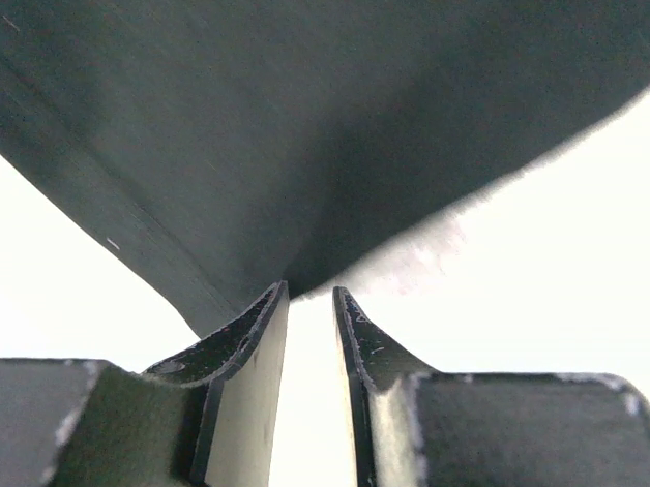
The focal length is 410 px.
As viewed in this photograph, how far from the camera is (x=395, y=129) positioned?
12.0 cm

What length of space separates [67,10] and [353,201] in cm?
10.3

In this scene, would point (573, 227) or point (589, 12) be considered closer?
point (589, 12)

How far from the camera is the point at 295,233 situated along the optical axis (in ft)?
0.474

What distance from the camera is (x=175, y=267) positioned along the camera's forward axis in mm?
164

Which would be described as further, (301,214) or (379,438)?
(301,214)

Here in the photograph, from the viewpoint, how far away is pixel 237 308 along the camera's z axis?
0.169m

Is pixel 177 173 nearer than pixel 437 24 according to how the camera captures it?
No

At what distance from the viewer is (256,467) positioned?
86 mm

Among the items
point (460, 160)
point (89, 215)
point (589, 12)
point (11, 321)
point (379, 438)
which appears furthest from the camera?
point (11, 321)

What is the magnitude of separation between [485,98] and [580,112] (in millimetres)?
25

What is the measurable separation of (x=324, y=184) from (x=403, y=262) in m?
0.040

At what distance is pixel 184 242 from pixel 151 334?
6.1 cm

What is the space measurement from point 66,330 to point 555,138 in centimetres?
22.4

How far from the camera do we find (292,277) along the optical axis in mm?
156

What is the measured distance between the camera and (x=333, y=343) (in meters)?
0.170

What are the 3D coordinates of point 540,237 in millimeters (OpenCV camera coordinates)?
(70, -2, 130)

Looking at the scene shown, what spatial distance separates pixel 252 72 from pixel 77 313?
147mm

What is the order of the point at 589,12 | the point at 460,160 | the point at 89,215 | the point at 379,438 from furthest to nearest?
the point at 89,215 → the point at 460,160 → the point at 589,12 → the point at 379,438

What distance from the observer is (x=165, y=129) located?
0.133 m

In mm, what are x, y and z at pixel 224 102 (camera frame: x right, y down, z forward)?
(-31, -43, 125)

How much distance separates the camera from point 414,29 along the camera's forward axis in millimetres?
105

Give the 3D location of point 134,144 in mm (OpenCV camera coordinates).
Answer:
(-65, -34, 138)
